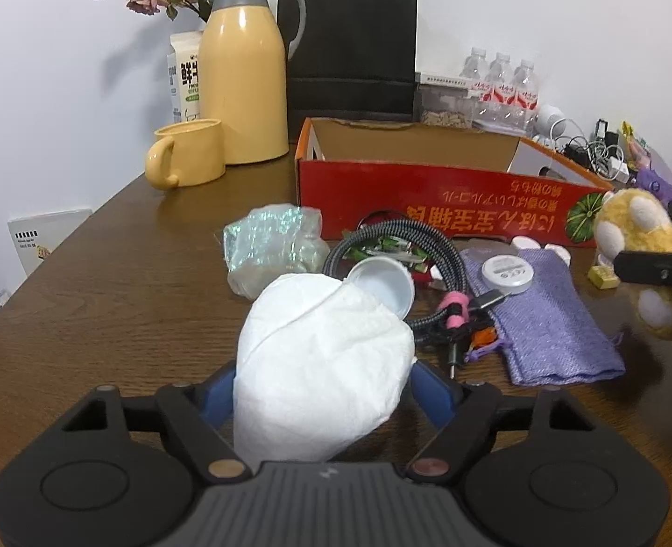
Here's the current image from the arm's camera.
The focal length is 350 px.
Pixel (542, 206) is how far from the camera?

Approx. 0.281 metres.

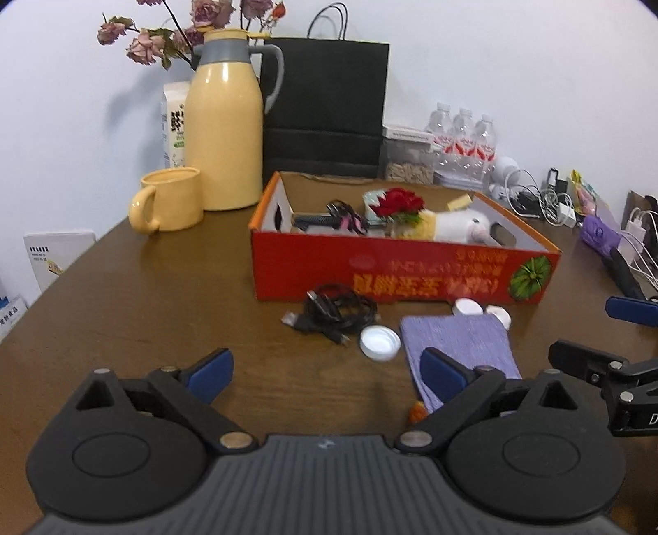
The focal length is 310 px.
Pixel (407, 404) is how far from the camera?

Approx. 0.192 metres.

